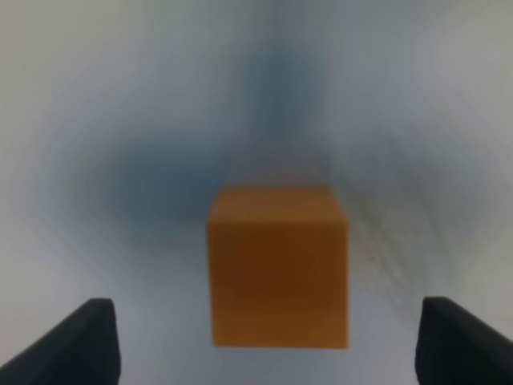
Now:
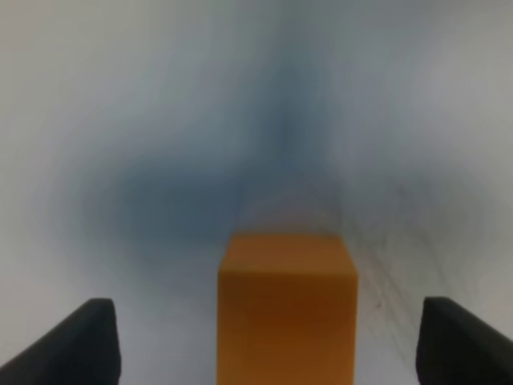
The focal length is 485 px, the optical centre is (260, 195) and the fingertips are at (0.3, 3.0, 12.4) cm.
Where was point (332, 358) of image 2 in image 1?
[325, 311]
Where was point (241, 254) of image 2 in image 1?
[230, 207]
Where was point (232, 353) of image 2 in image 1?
[224, 307]
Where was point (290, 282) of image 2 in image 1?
[279, 232]
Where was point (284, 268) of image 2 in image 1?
[273, 218]
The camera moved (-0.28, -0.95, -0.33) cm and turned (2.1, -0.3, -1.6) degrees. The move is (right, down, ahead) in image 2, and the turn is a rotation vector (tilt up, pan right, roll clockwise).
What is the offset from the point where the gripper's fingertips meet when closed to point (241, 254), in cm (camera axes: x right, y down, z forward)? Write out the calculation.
In image 1: (230, 207)
Lens distortion: small
Corrected for the turn = (230, 207) rotated by (-2.1, 0.3, 1.6) degrees = (232, 224)
Disparity in y = 224 - 254 = -30 px
Pixels from centre = 224 - 195 = 29 px
Depth = (focal length · move down - pixels from centre · move ahead) / disparity = (485 · (-0.95) - 29 · (-0.33)) / (-30) = (-460.75 - (-9.57)) / (-30) = -451.18 / (-30) = 15.0 cm
Right of the camera = (x - centre x) · depth / focal length = (241 - 260) · 15.0 / 485 = -0.6 cm
Down from the camera = (y - centre y) · depth / focal length = (254 - 195) · 15.0 / 485 = 1.8 cm
From the fingertips = (right, down, depth) - fingertips = (-0.6, 1.8, 15.0) - (0.3, 3.0, 12.4) = (-0.9, -1.2, 2.6) cm
Between the fingers? no
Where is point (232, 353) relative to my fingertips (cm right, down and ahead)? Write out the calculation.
In image 1: (224, 307)
Lens distortion: small
Corrected for the turn = (224, 307) rotated by (-2.1, 0.3, 1.6) degrees = (223, 325)
Disparity in y = 325 - 353 = -28 px
Pixels from centre = 325 - 195 = 130 px
Depth = (focal length · move down - pixels from centre · move ahead) / disparity = (485 · (-0.95) - 130 · (-0.33)) / (-28) = (-460.75 - (-42.9)) / (-28) = -417.85 / (-28) = 14.9 cm
Right of the camera = (x - centre x) · depth / focal length = (232 - 260) · 14.9 / 485 = -0.9 cm
Down from the camera = (y - centre y) · depth / focal length = (353 - 195) · 14.9 / 485 = 4.9 cm
From the fingertips = (right, down, depth) - fingertips = (-0.9, 4.9, 14.9) - (0.3, 3.0, 12.4) = (-1.2, 1.9, 2.5) cm
Between the fingers? no
